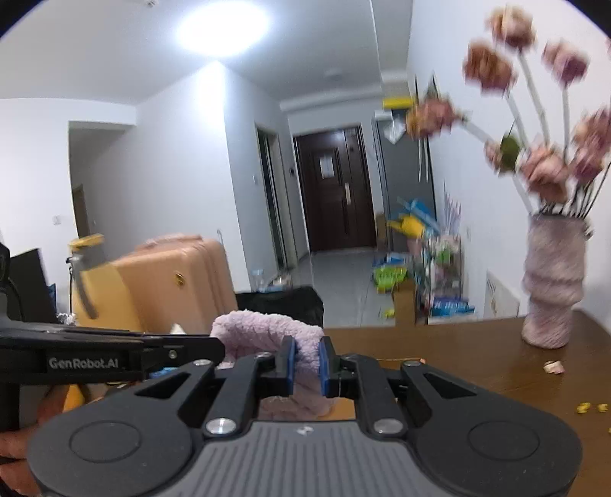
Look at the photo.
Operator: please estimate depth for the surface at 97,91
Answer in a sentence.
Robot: I'd estimate 6.4ft.
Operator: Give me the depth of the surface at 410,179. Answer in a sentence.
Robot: The camera is 8.7ft from the surface at 410,179.
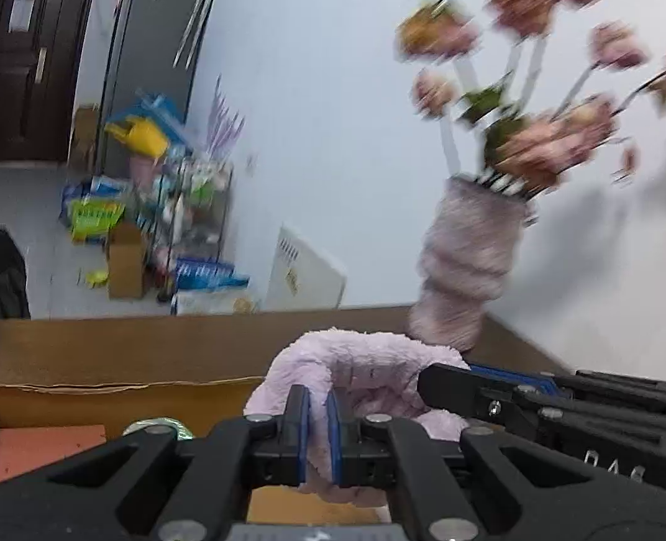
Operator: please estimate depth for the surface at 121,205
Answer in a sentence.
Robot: I'd estimate 8.0ft.
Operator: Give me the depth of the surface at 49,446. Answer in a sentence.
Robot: The camera is 0.9ft from the surface at 49,446.
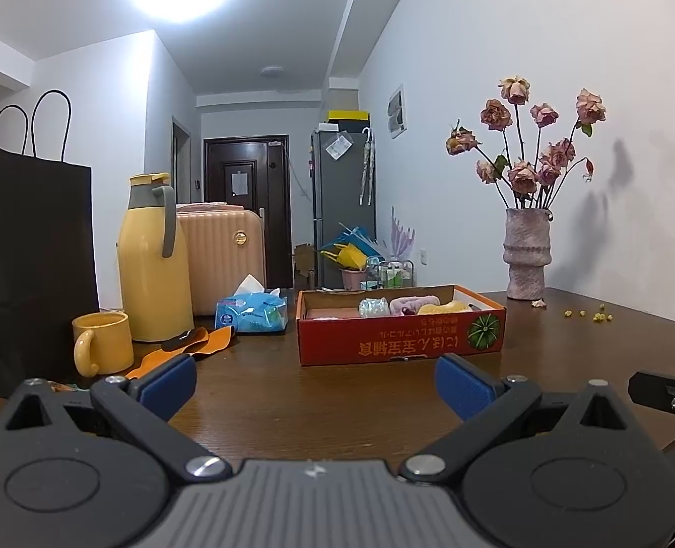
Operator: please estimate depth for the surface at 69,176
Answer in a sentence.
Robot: I'd estimate 1.6ft.
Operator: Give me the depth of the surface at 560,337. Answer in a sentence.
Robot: The camera is 2.0ft from the surface at 560,337.
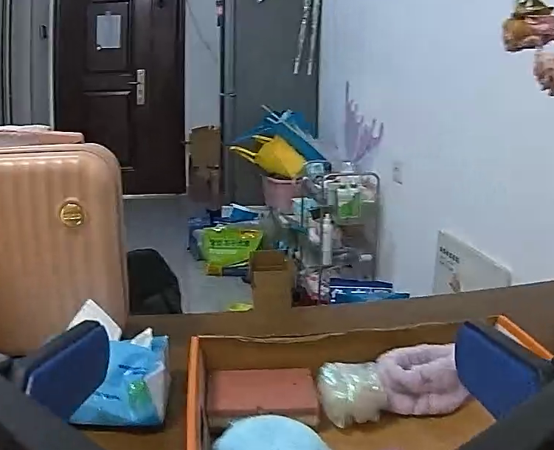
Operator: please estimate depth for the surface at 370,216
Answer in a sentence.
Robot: I'd estimate 7.5ft.
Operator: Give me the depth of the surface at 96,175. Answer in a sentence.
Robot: The camera is 1.8ft from the surface at 96,175.
